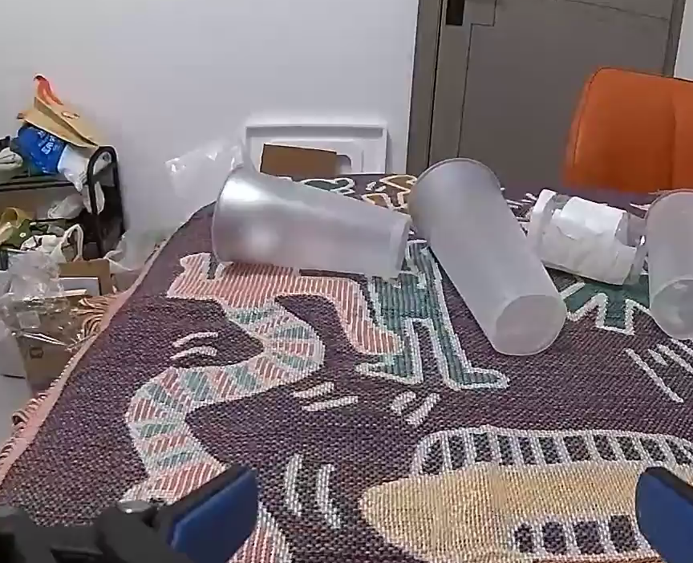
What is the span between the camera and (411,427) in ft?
1.064

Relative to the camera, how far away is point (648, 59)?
1707 millimetres

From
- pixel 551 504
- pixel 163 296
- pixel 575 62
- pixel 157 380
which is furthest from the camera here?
pixel 575 62

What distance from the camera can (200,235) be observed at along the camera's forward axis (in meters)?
0.572

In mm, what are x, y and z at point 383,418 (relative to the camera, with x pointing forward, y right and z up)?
(328, 20, -76)

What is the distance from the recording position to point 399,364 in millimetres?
379

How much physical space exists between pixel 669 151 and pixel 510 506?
2.978ft

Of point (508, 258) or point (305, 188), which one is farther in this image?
point (305, 188)

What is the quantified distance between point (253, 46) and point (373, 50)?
14.77 inches

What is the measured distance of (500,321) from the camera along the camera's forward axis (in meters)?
0.370

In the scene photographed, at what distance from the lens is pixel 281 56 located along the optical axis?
5.827ft

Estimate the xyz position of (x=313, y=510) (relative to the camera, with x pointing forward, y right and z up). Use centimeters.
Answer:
(26.7, -1.8, -10.7)

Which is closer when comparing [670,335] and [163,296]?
[670,335]

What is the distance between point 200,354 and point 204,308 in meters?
0.057

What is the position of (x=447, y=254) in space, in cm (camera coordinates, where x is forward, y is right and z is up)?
(45.5, 7.7, 2.1)

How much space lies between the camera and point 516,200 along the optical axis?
658 millimetres

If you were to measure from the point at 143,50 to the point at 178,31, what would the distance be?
13.0 centimetres

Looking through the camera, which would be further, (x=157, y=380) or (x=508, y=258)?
(x=508, y=258)

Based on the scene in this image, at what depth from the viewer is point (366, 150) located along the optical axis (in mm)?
1862

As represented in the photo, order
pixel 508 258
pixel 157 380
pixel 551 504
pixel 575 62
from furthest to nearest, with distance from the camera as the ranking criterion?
pixel 575 62
pixel 508 258
pixel 157 380
pixel 551 504

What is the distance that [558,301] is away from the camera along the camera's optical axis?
370mm

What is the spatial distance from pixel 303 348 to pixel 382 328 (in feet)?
0.197

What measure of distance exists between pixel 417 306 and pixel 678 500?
0.338 metres
